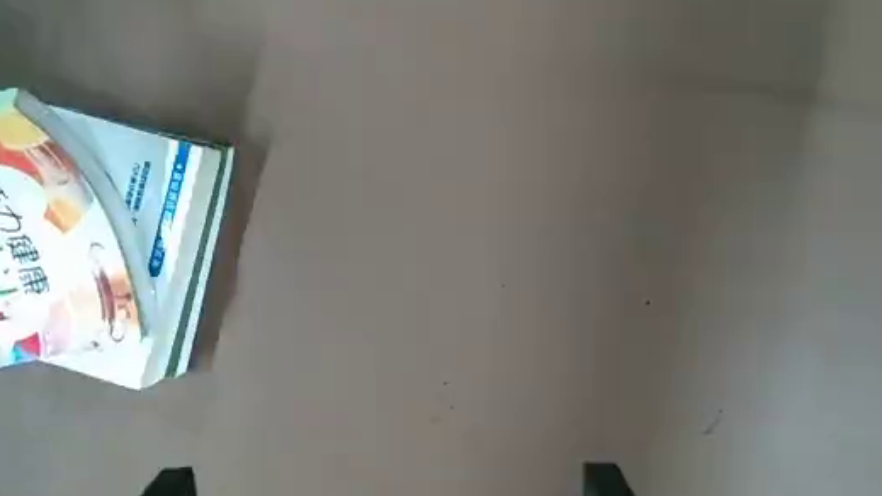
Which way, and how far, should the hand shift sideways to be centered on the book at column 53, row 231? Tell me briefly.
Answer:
Close to 236 mm to the left.
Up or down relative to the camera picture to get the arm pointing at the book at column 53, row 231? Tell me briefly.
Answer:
Looks like up.
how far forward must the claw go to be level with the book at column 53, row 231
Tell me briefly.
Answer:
It's 269 mm.
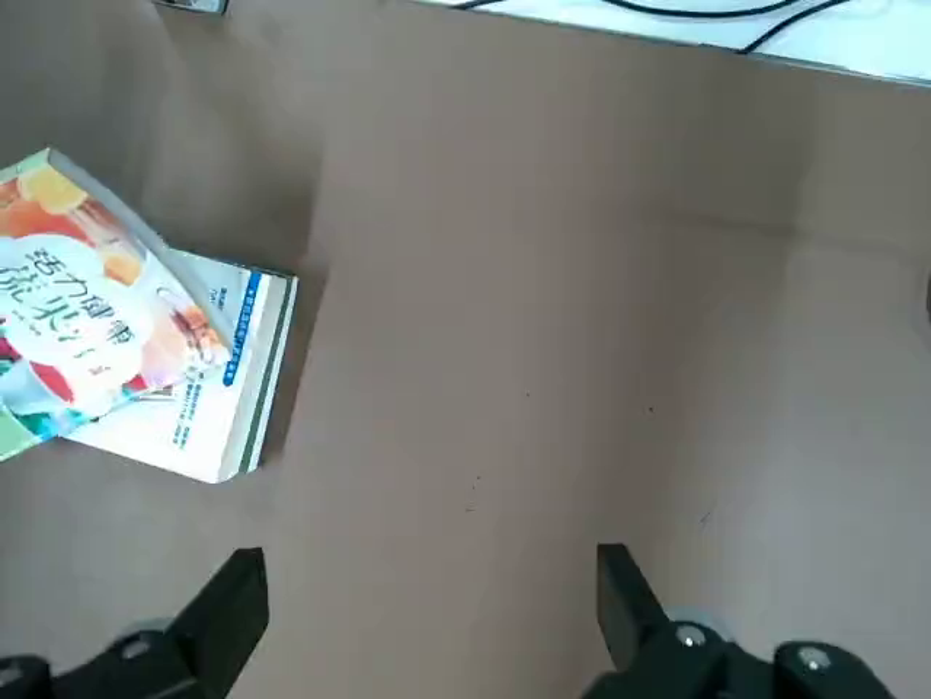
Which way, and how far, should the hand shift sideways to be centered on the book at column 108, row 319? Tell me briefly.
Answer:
Close to 228 mm to the left.
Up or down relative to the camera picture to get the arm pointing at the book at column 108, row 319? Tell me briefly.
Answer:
Looks like up.
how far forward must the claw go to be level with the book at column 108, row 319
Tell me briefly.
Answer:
It's 218 mm.
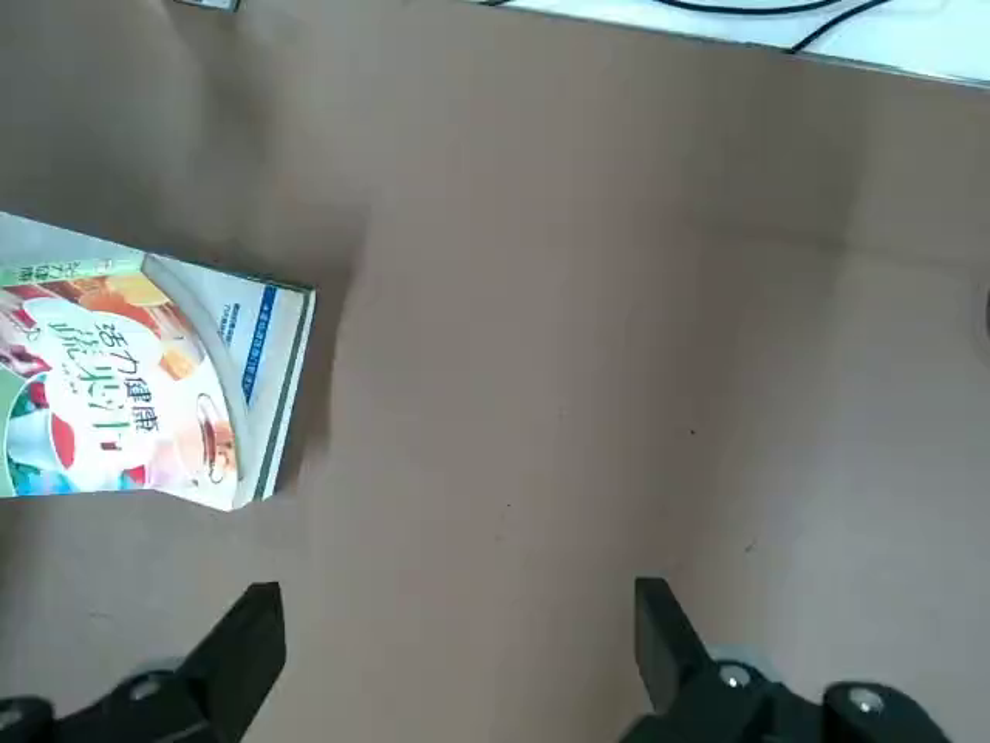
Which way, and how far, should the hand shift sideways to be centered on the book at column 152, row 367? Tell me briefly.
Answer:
Close to 240 mm to the left.
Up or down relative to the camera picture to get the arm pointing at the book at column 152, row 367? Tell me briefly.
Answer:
Looks like up.
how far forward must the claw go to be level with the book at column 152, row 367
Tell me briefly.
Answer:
It's 276 mm.
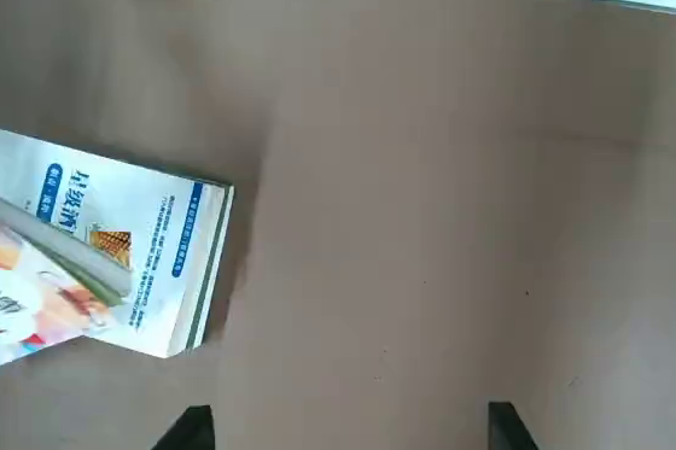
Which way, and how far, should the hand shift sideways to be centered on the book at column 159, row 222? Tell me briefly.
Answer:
Close to 198 mm to the left.
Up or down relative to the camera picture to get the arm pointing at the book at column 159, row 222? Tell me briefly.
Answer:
Looks like up.
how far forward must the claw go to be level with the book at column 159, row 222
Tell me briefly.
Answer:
It's 284 mm.
